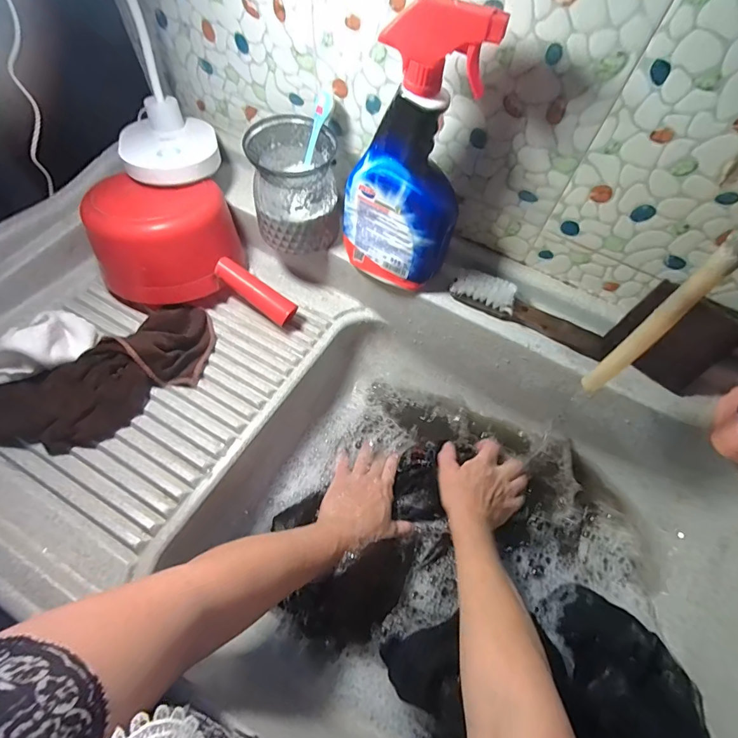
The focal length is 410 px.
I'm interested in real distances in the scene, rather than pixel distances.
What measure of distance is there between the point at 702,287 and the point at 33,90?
66.2 cm

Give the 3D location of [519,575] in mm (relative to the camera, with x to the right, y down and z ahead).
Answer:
(195, 267, 524)

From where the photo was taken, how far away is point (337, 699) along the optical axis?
1.448 feet

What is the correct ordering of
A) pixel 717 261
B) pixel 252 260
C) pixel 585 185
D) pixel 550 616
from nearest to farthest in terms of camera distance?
pixel 717 261 → pixel 585 185 → pixel 550 616 → pixel 252 260

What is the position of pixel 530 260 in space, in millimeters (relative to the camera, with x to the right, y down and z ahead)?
(198, -134, 497)

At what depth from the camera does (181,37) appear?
49.8cm

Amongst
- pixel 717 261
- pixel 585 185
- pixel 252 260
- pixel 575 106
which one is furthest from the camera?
pixel 252 260

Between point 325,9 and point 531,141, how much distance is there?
23.7 cm

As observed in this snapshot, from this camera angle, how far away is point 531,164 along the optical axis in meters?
0.409

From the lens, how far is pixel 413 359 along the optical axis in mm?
623

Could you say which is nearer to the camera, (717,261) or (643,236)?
(717,261)

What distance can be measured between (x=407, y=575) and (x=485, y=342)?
0.310 meters

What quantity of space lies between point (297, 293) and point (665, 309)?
0.432 meters

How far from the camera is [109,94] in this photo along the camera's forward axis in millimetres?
531

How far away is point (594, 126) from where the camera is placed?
1.170 ft

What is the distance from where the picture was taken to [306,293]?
587 mm

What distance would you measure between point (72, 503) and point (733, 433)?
674mm

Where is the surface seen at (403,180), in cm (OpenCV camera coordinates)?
(3.4, -18.5, 39.8)

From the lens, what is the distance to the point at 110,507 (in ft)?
1.311

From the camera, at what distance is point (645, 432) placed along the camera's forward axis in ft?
1.625

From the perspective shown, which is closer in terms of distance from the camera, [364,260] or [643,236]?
[643,236]

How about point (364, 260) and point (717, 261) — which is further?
point (364, 260)

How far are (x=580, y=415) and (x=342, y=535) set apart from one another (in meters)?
0.338
